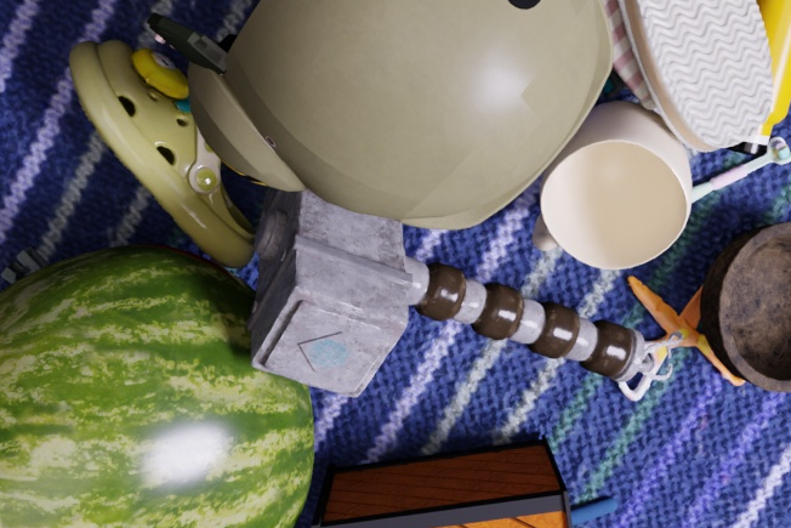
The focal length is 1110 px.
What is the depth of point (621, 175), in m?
0.725
